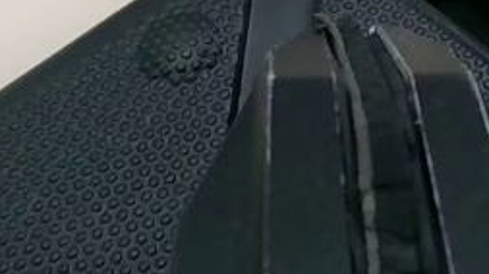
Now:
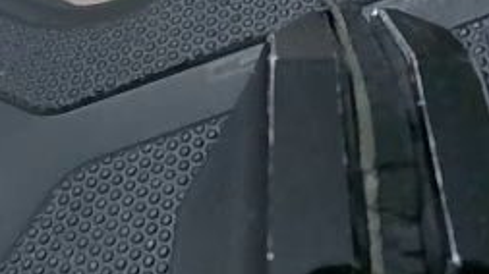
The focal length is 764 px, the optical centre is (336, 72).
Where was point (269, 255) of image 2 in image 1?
on the gripper
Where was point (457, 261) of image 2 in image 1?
on the gripper
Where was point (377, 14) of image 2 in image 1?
on the gripper
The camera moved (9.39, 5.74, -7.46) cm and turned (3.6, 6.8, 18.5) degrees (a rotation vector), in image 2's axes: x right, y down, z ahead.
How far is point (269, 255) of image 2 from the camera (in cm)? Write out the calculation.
In image 1: it moves with the camera, so can't triangulate
Depth ≈ 5.6 cm
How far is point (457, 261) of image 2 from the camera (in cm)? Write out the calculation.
In image 1: it moves with the camera, so can't triangulate
Depth ≈ 5.7 cm
